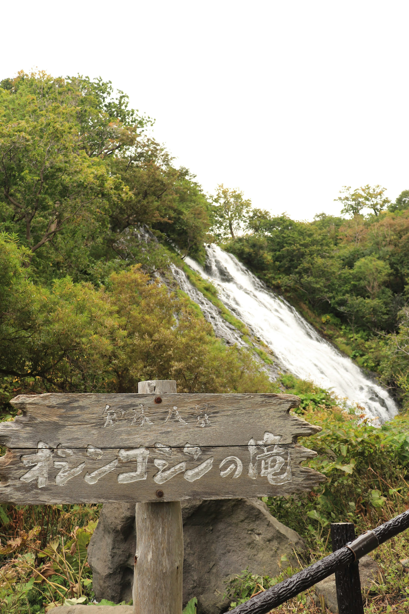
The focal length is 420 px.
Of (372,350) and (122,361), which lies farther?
(372,350)

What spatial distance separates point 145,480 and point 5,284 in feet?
13.0

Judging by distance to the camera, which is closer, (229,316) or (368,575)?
(368,575)

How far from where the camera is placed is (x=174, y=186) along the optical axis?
1416 centimetres

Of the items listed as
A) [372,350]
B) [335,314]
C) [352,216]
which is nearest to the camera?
[372,350]

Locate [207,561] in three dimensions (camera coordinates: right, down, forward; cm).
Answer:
(2, 169, 277)

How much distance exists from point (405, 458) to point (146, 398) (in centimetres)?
262

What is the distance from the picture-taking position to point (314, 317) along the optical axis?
19.7m

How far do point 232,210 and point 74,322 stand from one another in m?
20.5

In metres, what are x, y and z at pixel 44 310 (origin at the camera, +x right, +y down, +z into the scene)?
(-1.98, 0.04, 5.14)

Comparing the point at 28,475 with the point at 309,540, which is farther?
the point at 309,540

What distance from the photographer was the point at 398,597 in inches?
94.3

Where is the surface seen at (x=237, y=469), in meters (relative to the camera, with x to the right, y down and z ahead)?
(0.14, 0.71, 1.81)

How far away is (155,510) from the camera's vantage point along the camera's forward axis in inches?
69.7

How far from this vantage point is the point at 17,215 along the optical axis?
8883mm

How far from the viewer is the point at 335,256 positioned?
22.1 m

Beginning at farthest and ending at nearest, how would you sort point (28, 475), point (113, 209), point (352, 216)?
point (352, 216)
point (113, 209)
point (28, 475)

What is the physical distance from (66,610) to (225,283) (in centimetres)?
1468

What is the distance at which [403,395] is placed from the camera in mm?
7430

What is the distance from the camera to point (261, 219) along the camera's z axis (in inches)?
951

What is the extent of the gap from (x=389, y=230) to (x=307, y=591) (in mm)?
21351

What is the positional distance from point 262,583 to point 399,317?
17.7 metres

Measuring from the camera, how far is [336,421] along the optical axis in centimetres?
396
